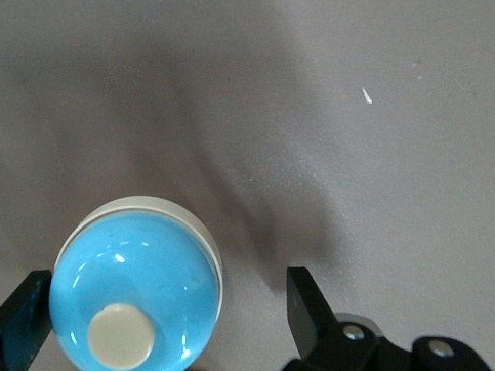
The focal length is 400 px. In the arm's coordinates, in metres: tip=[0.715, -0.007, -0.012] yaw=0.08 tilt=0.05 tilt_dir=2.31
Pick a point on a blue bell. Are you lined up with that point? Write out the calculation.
Blue bell: at (137, 293)
Spot straight below the gripper: (169, 275)
Error right in the image ≈ -0.005 m
Error up in the image ≈ 0.014 m (as if seen from straight overhead; perspective puts the point's pixel below the landing spot)
Image right, in the arm's axes = (cos(yaw), sin(yaw)) = (cos(0.08), sin(0.08)) = (0.997, 0.080)
Image up, in the arm's axes = (-sin(yaw), cos(yaw)) = (-0.080, 0.997)
Move = error right · image right + error up · image up = -0.005 · (0.997, 0.080) + 0.014 · (-0.080, 0.997) = (-0.006, 0.014) m
New position = tip + move = (0.715, -0.007) + (-0.006, 0.014) = (0.709, 0.007) m
Distance to move = √((-0.006)² + 0.014²) = 0.015 m
Lined up (within 0.02 m)? 0.015 < 0.02, so yes
